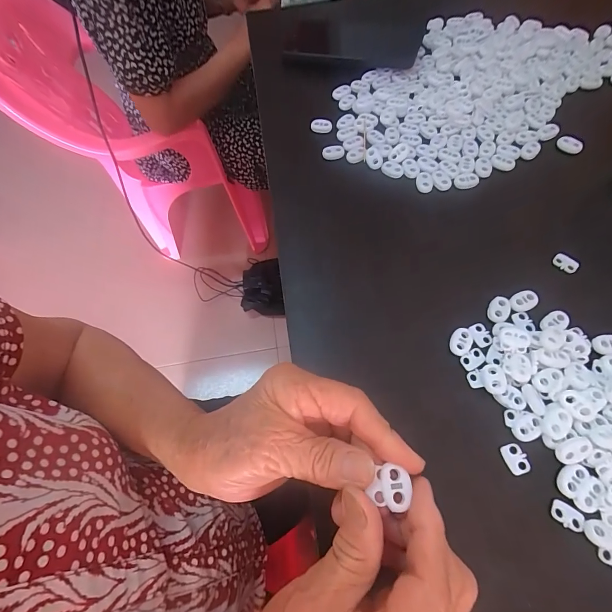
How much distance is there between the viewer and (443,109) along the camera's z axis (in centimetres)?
36.5

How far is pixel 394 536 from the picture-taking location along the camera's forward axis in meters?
0.183

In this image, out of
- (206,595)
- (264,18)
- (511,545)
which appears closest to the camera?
(511,545)

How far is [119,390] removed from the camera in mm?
265

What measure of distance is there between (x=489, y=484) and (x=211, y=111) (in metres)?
0.934

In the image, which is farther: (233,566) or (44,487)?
(233,566)

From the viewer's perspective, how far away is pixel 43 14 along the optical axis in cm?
88.1

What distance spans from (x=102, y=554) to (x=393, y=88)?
0.482 meters

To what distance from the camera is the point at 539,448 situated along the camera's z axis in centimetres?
23.6

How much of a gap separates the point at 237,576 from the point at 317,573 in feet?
0.587

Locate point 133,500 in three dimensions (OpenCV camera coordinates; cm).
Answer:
(-11.8, 13.3, 24.0)

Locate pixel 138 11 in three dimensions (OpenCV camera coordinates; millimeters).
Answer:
(-285, -502, 595)

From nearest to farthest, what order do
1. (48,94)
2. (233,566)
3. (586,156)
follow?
(233,566) → (586,156) → (48,94)

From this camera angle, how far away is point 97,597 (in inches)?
7.30

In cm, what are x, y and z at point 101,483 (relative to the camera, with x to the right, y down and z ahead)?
(-12.7, 11.0, 21.7)

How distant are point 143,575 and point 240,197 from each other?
938 millimetres

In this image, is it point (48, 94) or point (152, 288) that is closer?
point (48, 94)

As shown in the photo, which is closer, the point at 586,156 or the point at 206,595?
the point at 206,595

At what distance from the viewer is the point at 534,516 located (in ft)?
0.727

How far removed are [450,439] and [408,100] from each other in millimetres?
347

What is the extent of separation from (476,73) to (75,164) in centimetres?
185.5

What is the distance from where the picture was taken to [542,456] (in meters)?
0.234

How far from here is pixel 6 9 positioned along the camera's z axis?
83.5 cm
